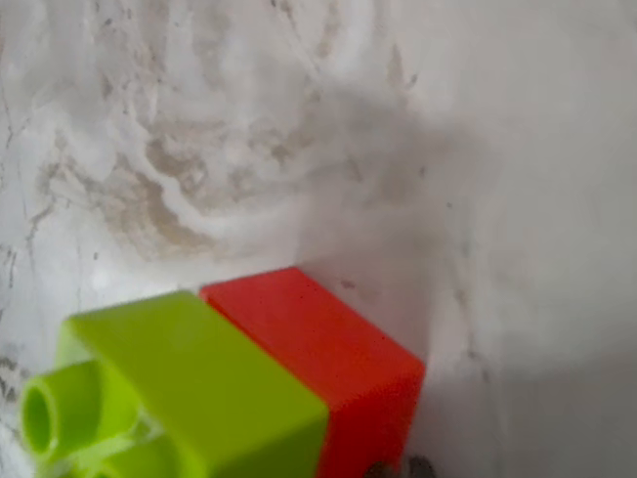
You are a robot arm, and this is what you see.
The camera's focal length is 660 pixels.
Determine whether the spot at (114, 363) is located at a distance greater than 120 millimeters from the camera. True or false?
false
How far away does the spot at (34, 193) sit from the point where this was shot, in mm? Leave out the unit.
200
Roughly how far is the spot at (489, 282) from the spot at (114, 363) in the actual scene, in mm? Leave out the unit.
48
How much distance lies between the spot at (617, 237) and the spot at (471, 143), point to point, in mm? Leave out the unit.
23
